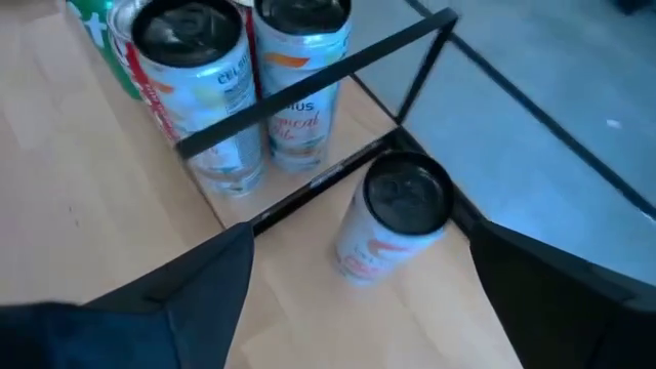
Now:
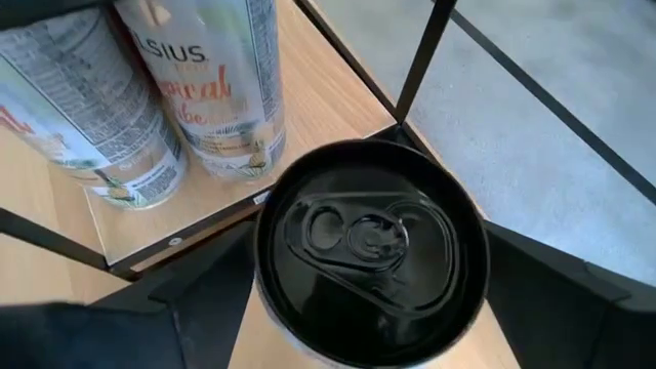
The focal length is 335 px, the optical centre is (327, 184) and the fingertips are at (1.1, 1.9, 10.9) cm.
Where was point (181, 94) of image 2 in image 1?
[291, 125]
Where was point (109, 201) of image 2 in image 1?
[226, 192]
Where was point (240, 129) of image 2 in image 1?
[314, 141]
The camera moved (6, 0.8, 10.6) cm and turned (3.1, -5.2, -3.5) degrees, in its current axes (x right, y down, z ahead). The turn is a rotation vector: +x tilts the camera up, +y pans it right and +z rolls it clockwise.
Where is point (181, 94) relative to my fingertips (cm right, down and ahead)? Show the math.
In image 1: (291, 125)
Lens distortion: small
Without the rotation = (291, 125) rotated by (-3.1, 5.2, 3.5) degrees = (325, 143)
Disparity in x = 325 - 181 = 144 px
Pixels from centre = 325 - 327 = -2 px
Depth = (focal length * move right - pixels from centre * move ahead) / disparity = (335 * 6 - (-2) * 10.6) / 144 = (2010 - (-21.2)) / 144 = 2031.2 / 144 = 14.1 cm
Right of the camera = (x - centre x) * depth / focal length = (181 - 327) * 14.1 / 335 = -6.1 cm
Down from the camera = (y - centre y) * depth / focal length = (94 - 184) * 14.1 / 335 = -3.8 cm
Offset = (right, down, depth) - fingertips = (-6.1, -3.8, 14.1) - (1.1, 1.9, 10.9) = (-7.2, -5.7, 3.2) cm
Would the fingertips close on that exact spot? no
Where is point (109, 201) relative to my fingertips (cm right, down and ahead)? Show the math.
In image 1: (226, 192)
Lens distortion: small
Without the rotation = (226, 192) rotated by (-3.1, 5.2, 3.5) degrees = (257, 205)
Disparity in x = 257 - 109 = 148 px
Pixels from centre = 257 - 327 = -70 px
Depth = (focal length * move right - pixels from centre * move ahead) / disparity = (335 * 6 - (-70) * 10.6) / 148 = (2010 - (-742)) / 148 = 2752 / 148 = 18.6 cm
Right of the camera = (x - centre x) * depth / focal length = (109 - 327) * 18.6 / 335 = -12.1 cm
Down from the camera = (y - centre y) * depth / focal length = (201 - 184) * 18.6 / 335 = 0.9 cm
Offset = (right, down, depth) - fingertips = (-12.1, 0.9, 18.6) - (1.1, 1.9, 10.9) = (-13.2, -1.0, 7.7) cm
Would the fingertips close on that exact spot? no
